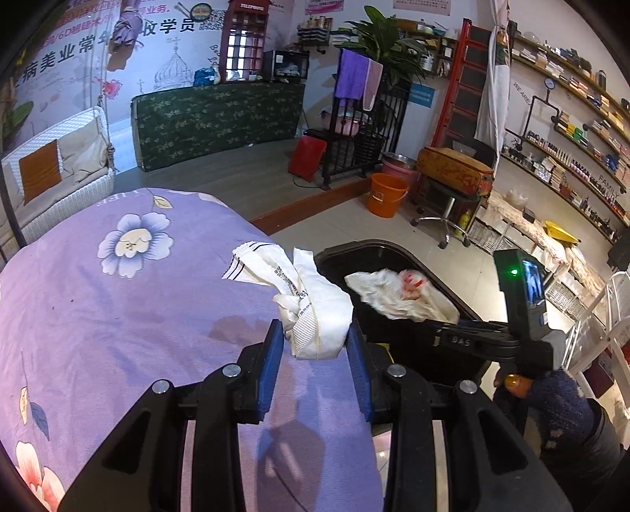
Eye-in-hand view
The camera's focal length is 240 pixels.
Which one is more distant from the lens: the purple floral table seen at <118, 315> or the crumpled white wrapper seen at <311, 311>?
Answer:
It would be the purple floral table.
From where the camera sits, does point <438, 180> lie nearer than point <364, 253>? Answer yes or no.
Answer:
no
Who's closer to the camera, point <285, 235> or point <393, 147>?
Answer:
Point <285, 235>, it seems.
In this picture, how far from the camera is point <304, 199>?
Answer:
Somewhere near 1.50 metres.
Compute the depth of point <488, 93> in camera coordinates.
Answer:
Depth: 1.07 metres.
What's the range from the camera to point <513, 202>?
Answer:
Roughly 1.43 metres from the viewpoint.
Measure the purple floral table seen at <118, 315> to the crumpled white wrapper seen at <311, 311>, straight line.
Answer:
About 0.25 metres, straight-line.
